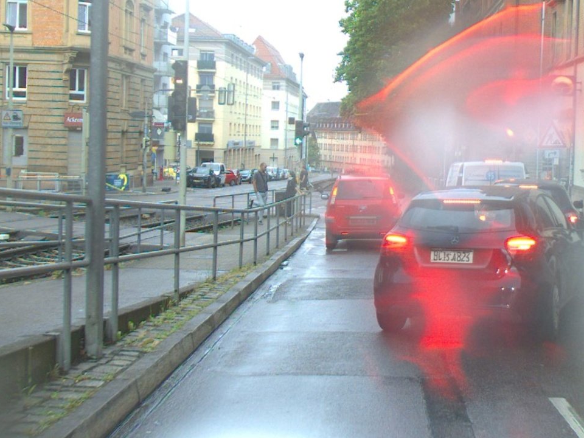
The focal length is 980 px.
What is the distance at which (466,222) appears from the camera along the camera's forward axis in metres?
9.15

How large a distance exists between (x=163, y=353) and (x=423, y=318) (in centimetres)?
265

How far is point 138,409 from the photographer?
6.21 m

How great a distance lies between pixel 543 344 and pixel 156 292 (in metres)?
4.18

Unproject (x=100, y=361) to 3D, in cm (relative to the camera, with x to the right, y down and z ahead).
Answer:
(-133, 94, 704)

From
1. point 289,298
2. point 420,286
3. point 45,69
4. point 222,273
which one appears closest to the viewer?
point 420,286

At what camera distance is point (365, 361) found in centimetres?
806

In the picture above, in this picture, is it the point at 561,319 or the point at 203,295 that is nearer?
the point at 561,319

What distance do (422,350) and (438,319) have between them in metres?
0.70

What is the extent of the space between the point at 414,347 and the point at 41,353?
368 cm

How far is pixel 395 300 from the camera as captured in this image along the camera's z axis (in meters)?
9.28

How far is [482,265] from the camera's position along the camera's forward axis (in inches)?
351

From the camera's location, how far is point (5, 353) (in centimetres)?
570

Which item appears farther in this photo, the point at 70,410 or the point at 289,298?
the point at 289,298

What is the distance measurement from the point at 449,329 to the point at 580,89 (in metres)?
25.8

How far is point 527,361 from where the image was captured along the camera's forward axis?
842 centimetres

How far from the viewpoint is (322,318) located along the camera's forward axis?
409 inches

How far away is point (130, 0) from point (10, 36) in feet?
30.6

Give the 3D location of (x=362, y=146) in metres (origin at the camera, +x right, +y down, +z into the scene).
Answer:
(0.68, -0.65, 9.33)

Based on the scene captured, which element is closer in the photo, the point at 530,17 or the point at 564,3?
the point at 564,3

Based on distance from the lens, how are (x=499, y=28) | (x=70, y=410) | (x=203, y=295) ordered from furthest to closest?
1. (x=499, y=28)
2. (x=203, y=295)
3. (x=70, y=410)

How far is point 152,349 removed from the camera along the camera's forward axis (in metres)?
7.71

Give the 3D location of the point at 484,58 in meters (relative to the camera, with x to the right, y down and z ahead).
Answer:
(14.36, -11.42, 72.06)
